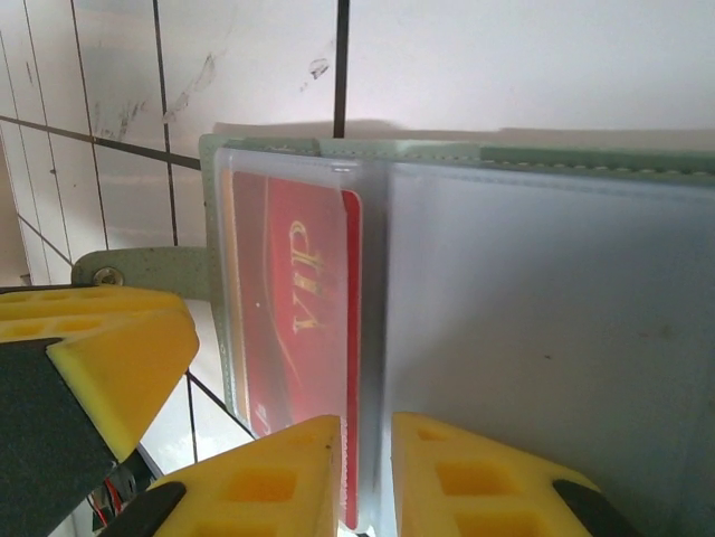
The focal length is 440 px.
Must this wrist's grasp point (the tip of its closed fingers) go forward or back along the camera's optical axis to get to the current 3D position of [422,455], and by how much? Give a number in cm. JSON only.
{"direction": "back", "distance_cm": 2.2}

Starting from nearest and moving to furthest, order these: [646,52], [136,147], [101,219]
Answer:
[646,52] < [136,147] < [101,219]

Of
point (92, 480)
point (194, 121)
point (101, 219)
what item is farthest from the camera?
point (101, 219)

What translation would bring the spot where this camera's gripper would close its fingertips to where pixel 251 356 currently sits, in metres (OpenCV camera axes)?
(-0.034, -0.009, 0.042)

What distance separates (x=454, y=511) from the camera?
57 mm

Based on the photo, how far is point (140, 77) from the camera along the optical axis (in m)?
0.179

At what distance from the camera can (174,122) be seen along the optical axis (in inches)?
6.52

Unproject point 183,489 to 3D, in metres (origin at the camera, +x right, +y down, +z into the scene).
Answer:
(-0.025, 0.031, 0.062)

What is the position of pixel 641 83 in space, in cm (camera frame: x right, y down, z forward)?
(4.0, -2.7, 6.1)

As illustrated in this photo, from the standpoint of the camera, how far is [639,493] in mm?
64

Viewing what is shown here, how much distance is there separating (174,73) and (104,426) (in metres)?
0.120

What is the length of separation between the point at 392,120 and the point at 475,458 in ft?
0.220

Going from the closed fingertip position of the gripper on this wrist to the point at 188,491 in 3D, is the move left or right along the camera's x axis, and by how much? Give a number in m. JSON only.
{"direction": "left", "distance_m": 0.026}

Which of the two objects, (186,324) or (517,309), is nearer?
(517,309)

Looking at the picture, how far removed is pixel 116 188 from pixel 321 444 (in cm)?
20.7

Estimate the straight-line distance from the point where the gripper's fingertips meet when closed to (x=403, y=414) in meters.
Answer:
0.012

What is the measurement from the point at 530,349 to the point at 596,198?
0.084 feet

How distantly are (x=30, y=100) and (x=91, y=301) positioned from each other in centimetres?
28.2

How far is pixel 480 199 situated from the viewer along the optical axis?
0.071 metres

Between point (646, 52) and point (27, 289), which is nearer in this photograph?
point (646, 52)

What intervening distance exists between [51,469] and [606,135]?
13.6cm

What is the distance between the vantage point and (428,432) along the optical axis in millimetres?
80

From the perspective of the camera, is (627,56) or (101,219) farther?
(101,219)

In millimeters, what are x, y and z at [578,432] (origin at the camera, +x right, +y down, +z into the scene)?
(35, 25, 68)

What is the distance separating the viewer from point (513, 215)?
0.224 ft

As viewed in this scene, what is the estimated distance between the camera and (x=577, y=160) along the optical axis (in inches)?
2.65

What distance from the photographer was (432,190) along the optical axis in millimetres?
78
